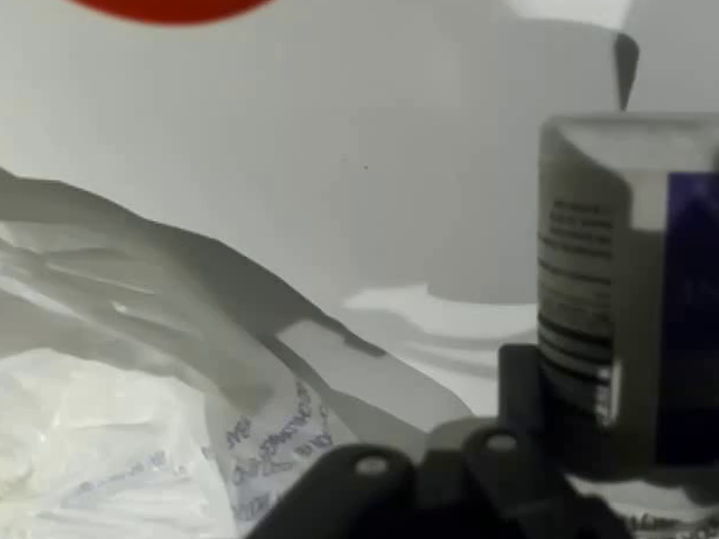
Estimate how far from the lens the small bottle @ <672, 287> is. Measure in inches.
roughly 4.8 inches
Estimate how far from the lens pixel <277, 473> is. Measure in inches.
roughly 10.4 inches
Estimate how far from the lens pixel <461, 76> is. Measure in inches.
roughly 8.9 inches
